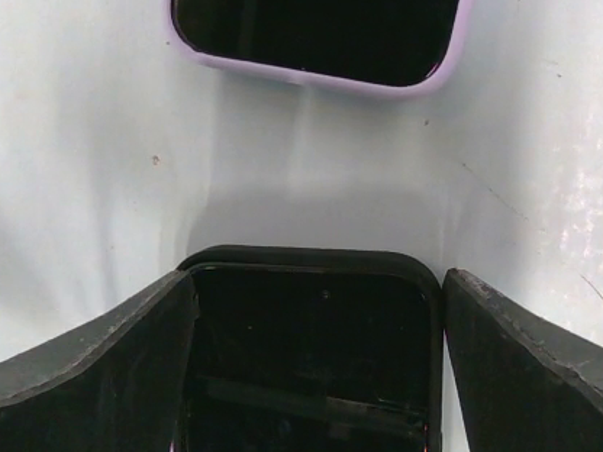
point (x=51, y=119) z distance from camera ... 0.169 m.
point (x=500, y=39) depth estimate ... 0.139 m.
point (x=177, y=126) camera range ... 0.161 m.
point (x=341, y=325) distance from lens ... 0.151 m.
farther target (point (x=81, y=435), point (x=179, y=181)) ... Point (x=179, y=181).
